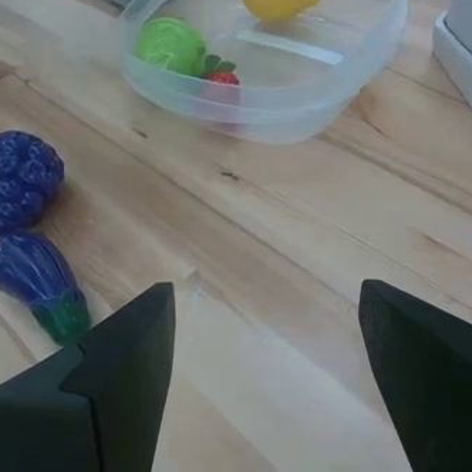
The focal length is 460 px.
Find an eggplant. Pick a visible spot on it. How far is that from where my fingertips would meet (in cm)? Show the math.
Where the fingertips would meet: at (269, 297), depth ≈ 10.9 cm
Eggplant: at (29, 270), depth ≈ 23.2 cm
Ahead = object depth - fingertip depth = 23.2 - 10.9 = 12.3 cm
Right of the fingertips ≈ -10.9 cm
Down from the fingertips ≈ 0.8 cm
Distance = √(ahead² + right² + down²) = √(12.3² + (-10.9)² + 0.8²) = 16.5 cm
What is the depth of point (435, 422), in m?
0.074
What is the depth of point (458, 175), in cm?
25.2
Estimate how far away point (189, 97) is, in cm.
25.6
